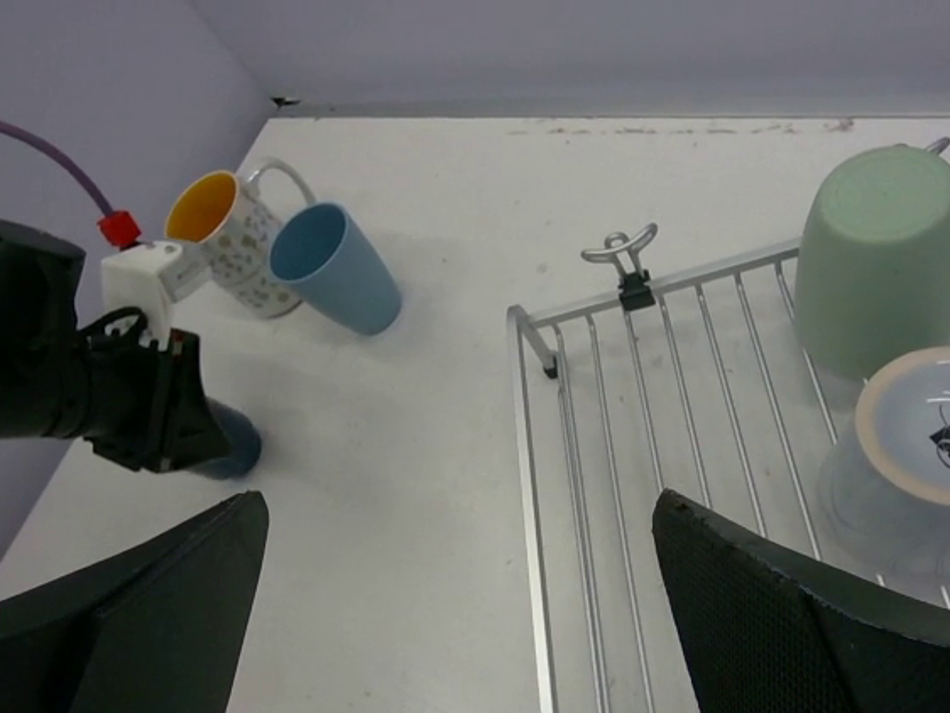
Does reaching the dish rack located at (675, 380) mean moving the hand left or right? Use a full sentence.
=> To line up with the dish rack located at (675, 380), the gripper must shift right.
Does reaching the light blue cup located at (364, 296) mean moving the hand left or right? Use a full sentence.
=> To line up with the light blue cup located at (364, 296), the gripper must shift left.
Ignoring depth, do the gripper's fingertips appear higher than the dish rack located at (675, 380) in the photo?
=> No.
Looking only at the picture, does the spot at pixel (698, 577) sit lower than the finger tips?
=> Yes.
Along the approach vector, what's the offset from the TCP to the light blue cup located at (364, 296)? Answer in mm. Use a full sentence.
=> To be level with the light blue cup located at (364, 296), the gripper must still advance 343 millimetres.
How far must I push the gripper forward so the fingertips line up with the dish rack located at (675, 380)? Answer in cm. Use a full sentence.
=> The axial distance from the jaws to the dish rack located at (675, 380) is 22.7 centimetres.
